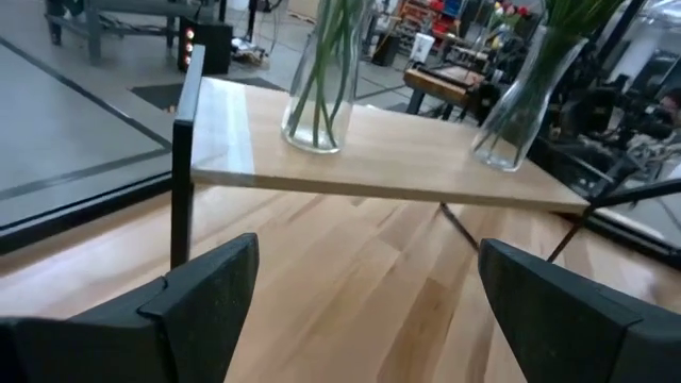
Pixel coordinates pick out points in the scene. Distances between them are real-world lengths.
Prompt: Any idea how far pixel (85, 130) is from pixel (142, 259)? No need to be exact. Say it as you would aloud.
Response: Two hundred twenty-six centimetres

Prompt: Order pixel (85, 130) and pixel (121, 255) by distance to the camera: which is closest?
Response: Pixel (121, 255)

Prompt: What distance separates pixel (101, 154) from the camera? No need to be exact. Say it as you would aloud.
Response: One hundred ninety-one centimetres

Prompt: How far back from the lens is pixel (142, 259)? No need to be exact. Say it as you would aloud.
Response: Thirty-four centimetres

